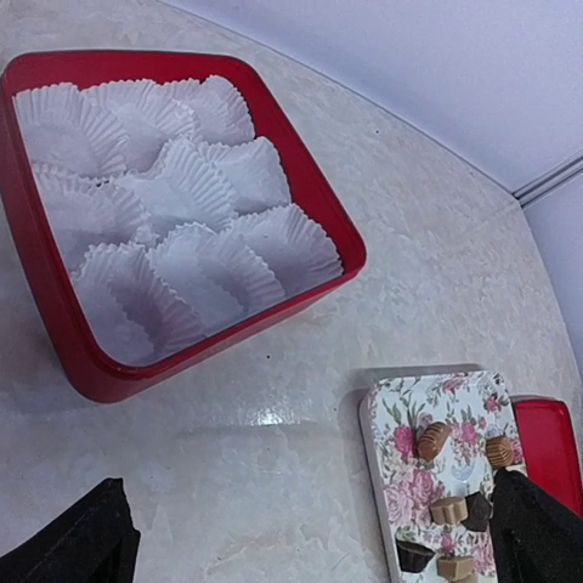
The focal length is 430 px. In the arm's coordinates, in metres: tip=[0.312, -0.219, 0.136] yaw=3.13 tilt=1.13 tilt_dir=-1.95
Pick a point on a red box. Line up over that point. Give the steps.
Red box: pixel (101, 379)
Spot straight below the gripper: (149, 509)
Offset right in the picture ≈ -0.040 m
Offset up in the picture ≈ 0.048 m
Picture right, in the arm's axes = (cos(yaw), sin(yaw)) = (cos(3.13), sin(3.13)) = (-1.000, 0.012)
Picture up, in the arm's axes = (-sin(yaw), cos(yaw)) = (-0.012, -1.000)
Move = offset right * picture right + offset up * picture up = -0.040 * (-1.000, 0.012) + 0.048 * (-0.012, -1.000) = (0.039, -0.048) m
Target = tip + move = (0.312, -0.219) + (0.039, -0.048) = (0.351, -0.267) m
Length of the move = sqrt(0.039^2 + (-0.048)^2) = 0.062 m
Lined up before the move (within 0.02 m)? 0.062 >= 0.02, so no
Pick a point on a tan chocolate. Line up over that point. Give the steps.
Tan chocolate: pixel (430, 443)
Spot straight below the gripper: (149, 509)
Offset right in the picture ≈ 0.193 m
Offset up in the picture ≈ 0.051 m
Picture right, in the arm's axes = (cos(yaw), sin(yaw)) = (cos(3.13), sin(3.13)) = (-1.000, 0.012)
Picture up, in the arm's axes = (-sin(yaw), cos(yaw)) = (-0.012, -1.000)
Move = offset right * picture right + offset up * picture up = 0.193 * (-1.000, 0.012) + 0.051 * (-0.012, -1.000) = (-0.194, -0.049) m
Target = tip + move = (0.312, -0.219) + (-0.194, -0.049) = (0.118, -0.268) m
Length of the move = sqrt((-0.194)^2 + (-0.049)^2) = 0.200 m
Lined up before the move (within 0.02 m)? 0.200 >= 0.02, so no
